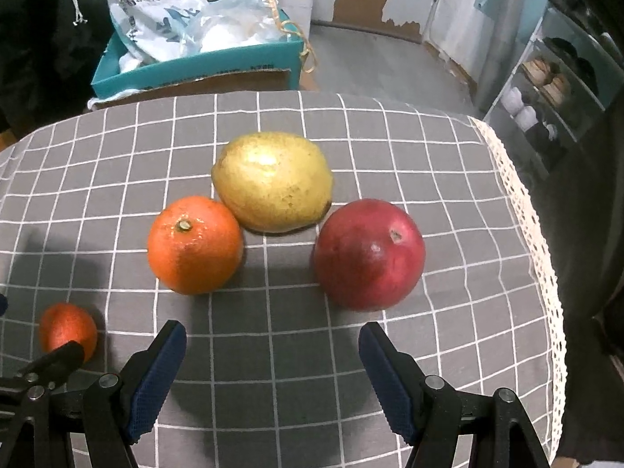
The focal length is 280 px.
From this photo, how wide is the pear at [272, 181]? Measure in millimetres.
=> 79
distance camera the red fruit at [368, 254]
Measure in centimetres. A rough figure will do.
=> 14
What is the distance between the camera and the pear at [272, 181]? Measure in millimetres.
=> 154
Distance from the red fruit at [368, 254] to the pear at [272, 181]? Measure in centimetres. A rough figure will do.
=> 7
